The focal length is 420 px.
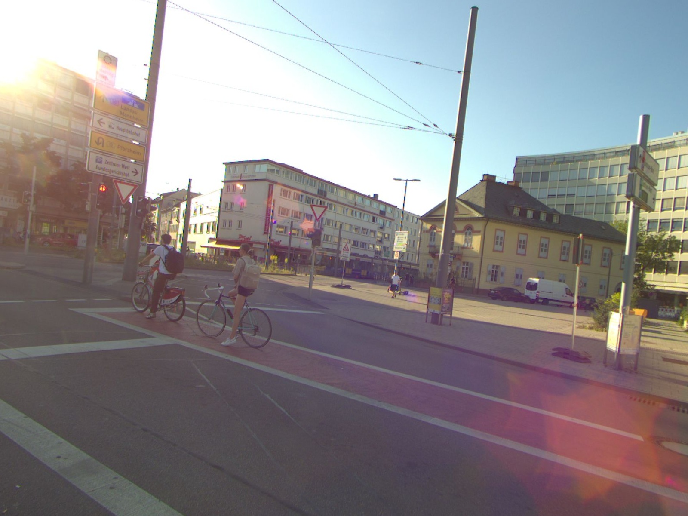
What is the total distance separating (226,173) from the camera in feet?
233

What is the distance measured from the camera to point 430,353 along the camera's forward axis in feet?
30.8

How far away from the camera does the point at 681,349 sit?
15230mm

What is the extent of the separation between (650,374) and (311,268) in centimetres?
4500

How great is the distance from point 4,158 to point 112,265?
33541 mm

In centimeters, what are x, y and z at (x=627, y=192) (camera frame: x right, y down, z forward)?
(580, -129, 880)

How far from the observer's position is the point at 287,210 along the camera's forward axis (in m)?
69.8

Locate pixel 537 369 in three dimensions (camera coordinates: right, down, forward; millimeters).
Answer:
(4135, 2302, 9068)

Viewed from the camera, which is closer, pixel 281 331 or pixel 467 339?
pixel 281 331

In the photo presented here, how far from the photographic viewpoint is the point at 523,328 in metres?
17.0

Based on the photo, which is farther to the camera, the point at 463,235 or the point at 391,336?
the point at 463,235

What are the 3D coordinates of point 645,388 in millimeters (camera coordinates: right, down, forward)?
(5821, 2435, 8197)

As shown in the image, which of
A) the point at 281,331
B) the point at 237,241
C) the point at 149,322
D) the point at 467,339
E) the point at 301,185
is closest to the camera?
the point at 149,322

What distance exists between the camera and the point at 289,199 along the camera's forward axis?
6979 cm

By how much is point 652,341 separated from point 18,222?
2238 inches

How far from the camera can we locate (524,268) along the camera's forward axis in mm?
52927

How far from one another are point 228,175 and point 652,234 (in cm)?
6990

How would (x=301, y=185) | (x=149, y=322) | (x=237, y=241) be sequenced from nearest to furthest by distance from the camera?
(x=149, y=322), (x=237, y=241), (x=301, y=185)

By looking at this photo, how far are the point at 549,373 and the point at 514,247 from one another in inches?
1836

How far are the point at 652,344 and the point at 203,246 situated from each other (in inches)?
2454

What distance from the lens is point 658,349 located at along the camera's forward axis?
14165 mm

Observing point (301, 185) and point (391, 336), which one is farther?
point (301, 185)

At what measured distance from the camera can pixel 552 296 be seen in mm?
43591
